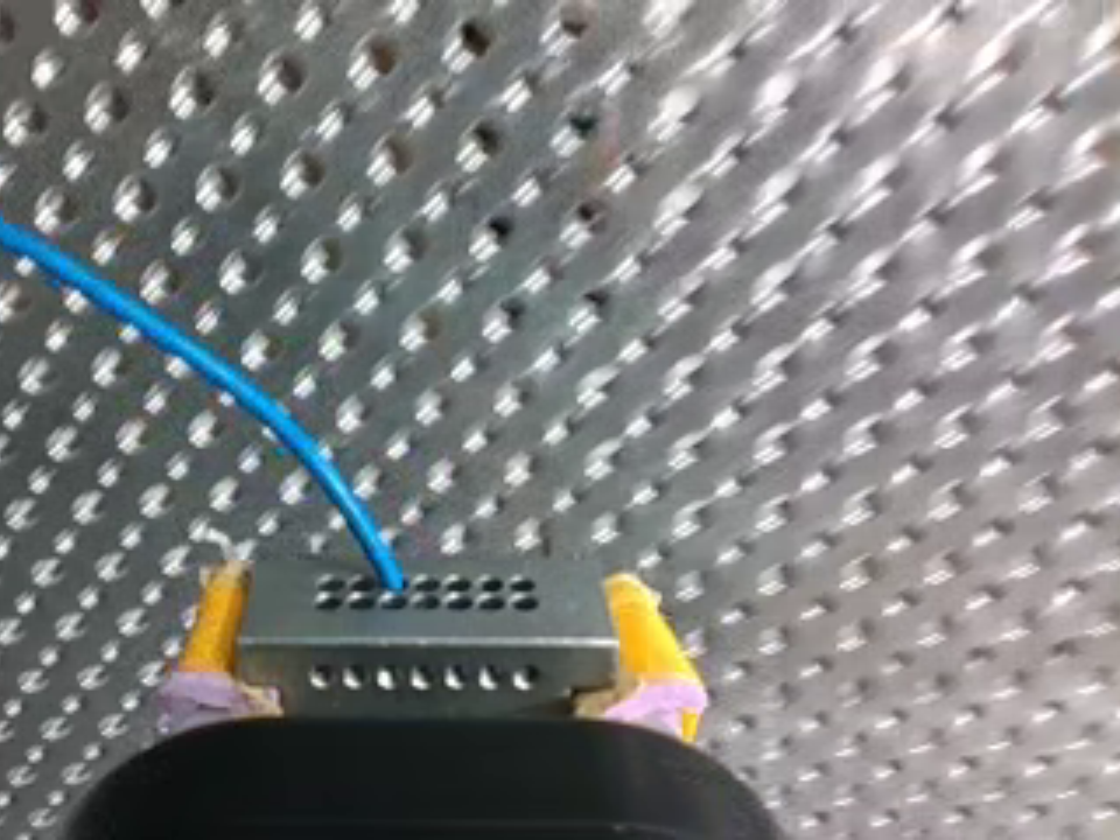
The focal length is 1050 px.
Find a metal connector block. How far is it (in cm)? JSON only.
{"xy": [484, 642], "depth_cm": 11.1}
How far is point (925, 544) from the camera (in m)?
0.262
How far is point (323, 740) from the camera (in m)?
0.086
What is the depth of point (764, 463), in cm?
25.6
